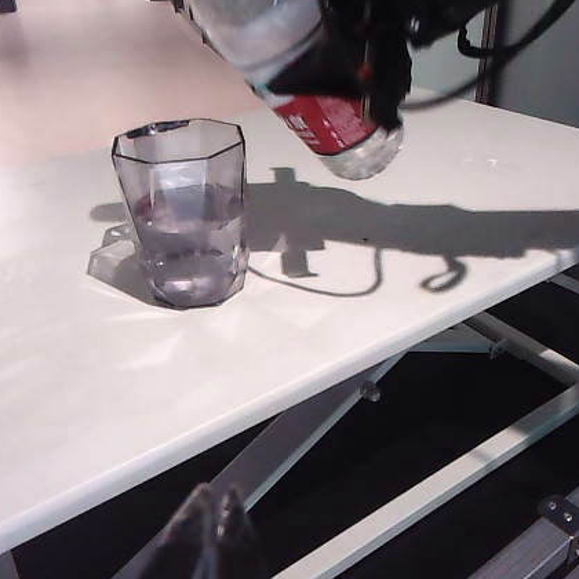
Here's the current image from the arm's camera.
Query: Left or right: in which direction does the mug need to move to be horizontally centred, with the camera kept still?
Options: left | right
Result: right
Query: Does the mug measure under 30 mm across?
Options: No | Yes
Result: No
